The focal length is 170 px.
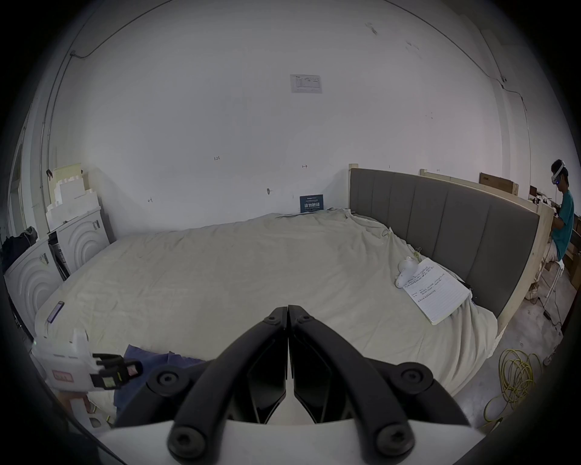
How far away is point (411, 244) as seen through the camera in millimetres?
587

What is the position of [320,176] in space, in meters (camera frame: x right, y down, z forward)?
(0.217, -0.416, 1.217)

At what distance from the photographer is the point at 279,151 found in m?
1.114

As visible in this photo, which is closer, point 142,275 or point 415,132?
point 142,275

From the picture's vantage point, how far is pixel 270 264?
62.5 cm

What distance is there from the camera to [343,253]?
2.113ft

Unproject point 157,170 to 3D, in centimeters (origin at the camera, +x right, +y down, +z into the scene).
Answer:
(-102.5, -48.2, 100.9)

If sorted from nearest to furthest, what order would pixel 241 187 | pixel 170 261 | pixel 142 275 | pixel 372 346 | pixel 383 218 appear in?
pixel 372 346 < pixel 142 275 < pixel 170 261 < pixel 383 218 < pixel 241 187

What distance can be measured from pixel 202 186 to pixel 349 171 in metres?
1.072

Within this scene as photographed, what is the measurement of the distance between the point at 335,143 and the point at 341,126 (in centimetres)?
14.8

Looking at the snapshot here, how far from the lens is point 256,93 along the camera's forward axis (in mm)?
929

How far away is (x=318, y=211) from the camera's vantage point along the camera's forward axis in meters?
1.229

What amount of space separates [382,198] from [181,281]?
967mm

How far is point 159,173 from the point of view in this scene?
1021 mm

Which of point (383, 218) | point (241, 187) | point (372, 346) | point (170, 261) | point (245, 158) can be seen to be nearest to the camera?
point (372, 346)

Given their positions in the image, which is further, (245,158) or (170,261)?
(245,158)

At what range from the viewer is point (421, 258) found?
19.49 inches

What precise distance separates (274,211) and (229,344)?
1023 millimetres

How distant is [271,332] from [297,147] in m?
1.232

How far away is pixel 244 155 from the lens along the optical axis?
3.575ft

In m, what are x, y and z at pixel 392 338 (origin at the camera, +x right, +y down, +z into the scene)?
(0.234, 0.244, 0.302)

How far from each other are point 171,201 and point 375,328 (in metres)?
1.453
